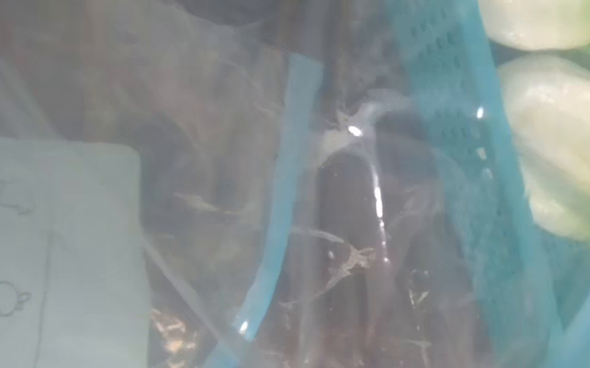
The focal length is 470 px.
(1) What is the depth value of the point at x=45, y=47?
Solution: 245 millimetres
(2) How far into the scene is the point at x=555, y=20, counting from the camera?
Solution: 238 millimetres
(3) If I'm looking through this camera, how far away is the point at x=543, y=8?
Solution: 236 millimetres
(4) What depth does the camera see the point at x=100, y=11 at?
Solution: 252 millimetres
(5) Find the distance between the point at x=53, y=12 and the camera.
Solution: 247 millimetres
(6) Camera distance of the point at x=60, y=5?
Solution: 248 millimetres
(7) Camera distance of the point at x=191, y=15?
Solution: 263 millimetres
